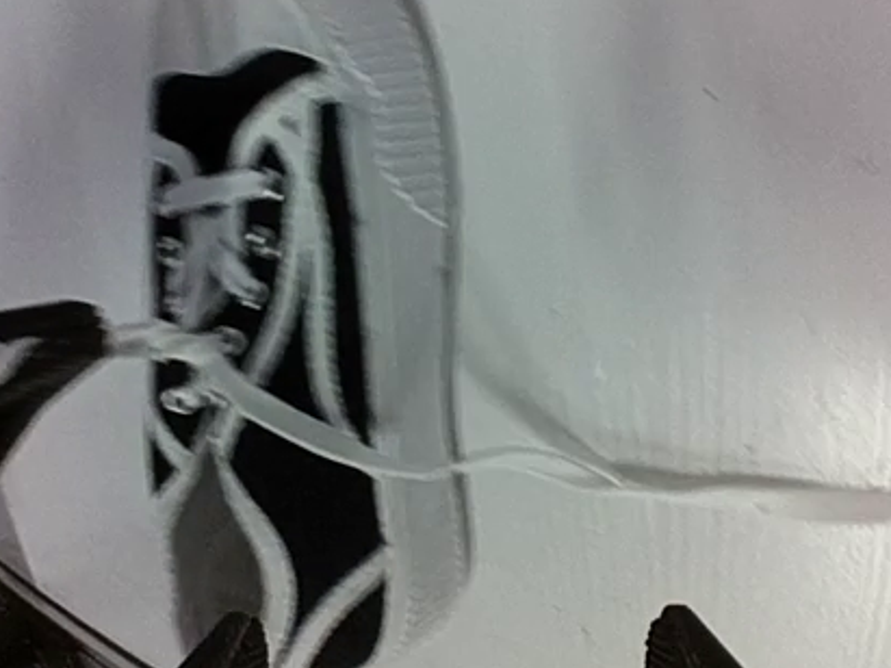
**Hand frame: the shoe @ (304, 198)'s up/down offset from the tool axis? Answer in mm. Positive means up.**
20

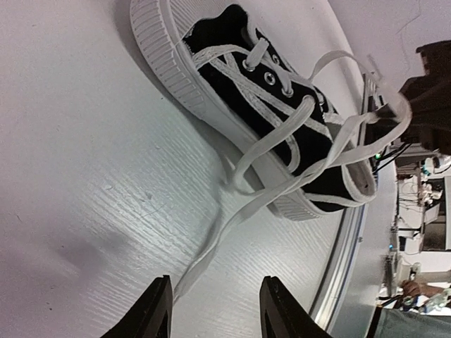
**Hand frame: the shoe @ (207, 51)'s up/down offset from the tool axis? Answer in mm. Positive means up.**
91

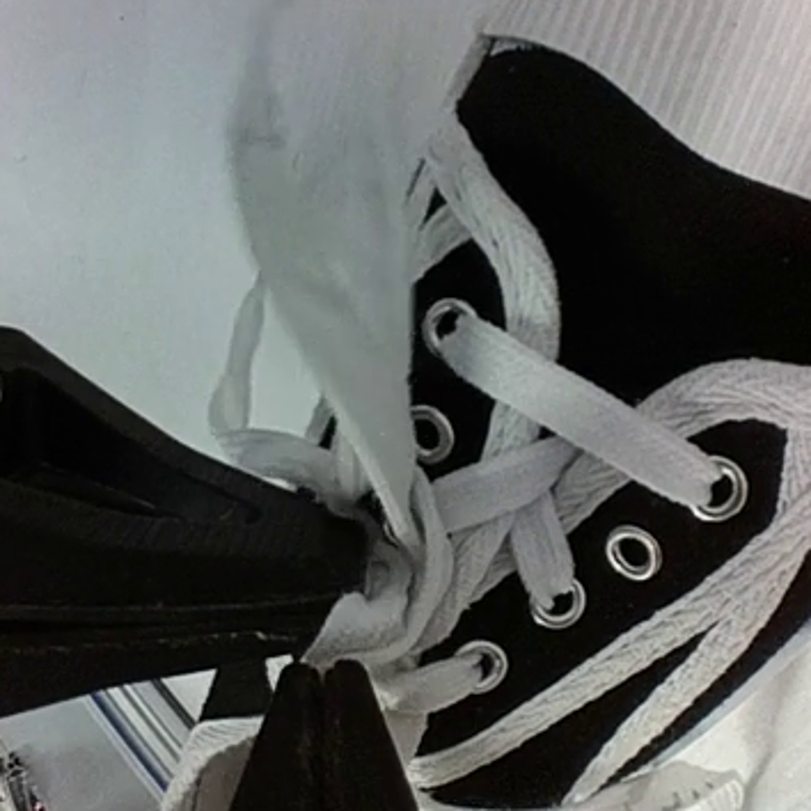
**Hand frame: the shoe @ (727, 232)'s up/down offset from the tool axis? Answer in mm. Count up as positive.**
56

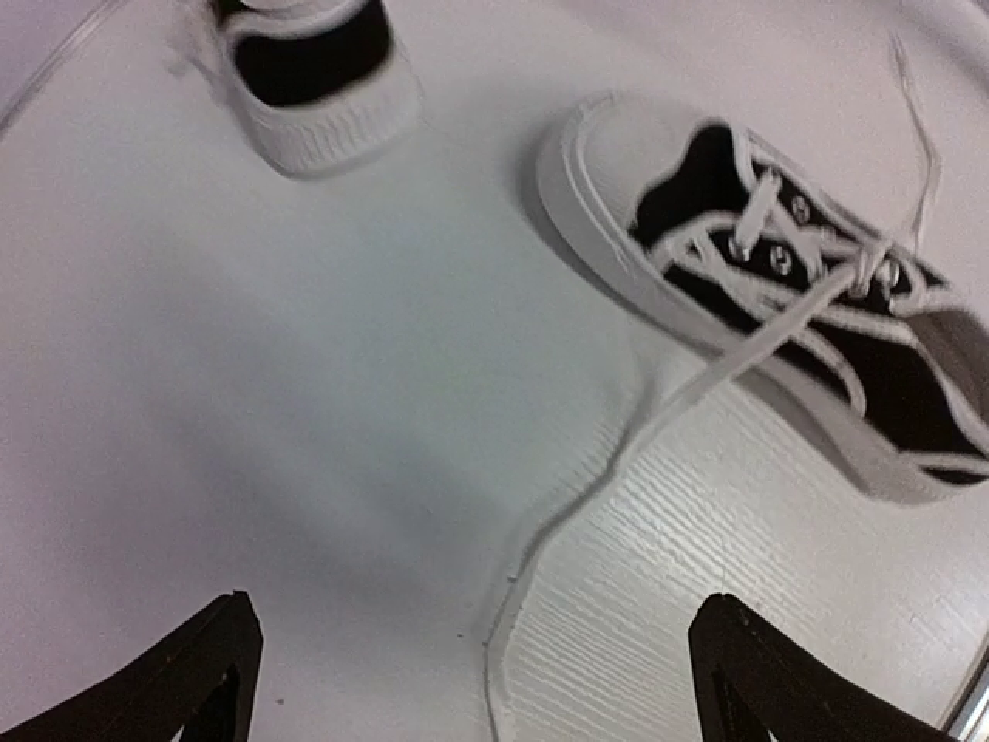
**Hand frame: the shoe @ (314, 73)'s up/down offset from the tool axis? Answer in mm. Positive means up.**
110

